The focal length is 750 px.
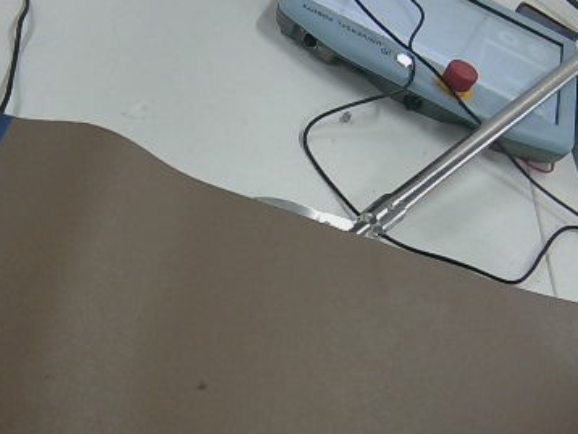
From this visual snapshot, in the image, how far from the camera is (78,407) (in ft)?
0.888

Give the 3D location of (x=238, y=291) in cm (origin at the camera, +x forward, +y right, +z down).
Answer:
(33.9, -2.3, 3.4)

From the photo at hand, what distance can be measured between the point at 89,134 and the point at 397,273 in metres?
0.170

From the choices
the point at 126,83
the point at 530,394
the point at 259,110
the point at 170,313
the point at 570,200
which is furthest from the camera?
the point at 570,200

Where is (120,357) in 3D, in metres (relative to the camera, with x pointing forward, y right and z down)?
(0.293, -0.067, 0.056)

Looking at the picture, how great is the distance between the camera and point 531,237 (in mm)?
641

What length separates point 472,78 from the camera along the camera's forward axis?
679mm

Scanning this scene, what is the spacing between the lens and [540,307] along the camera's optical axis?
0.409 metres

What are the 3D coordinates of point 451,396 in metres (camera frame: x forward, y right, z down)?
(0.346, 0.074, 0.082)

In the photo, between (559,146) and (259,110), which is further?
(559,146)

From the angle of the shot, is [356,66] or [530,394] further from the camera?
[356,66]

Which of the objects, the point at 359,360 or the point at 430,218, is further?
the point at 430,218

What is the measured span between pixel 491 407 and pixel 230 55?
0.409 meters

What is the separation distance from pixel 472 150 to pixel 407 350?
0.309 m

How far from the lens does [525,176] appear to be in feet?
2.294

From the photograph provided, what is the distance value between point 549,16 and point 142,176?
0.750 meters

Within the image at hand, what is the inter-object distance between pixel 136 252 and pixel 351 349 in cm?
10.7

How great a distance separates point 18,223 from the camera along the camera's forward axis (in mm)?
317

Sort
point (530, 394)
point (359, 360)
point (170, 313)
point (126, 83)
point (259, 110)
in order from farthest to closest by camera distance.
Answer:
point (259, 110)
point (126, 83)
point (530, 394)
point (359, 360)
point (170, 313)

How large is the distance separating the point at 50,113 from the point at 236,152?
139mm

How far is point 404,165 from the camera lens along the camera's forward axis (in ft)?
2.111

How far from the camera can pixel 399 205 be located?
0.558m

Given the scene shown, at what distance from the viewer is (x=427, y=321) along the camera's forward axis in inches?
14.64
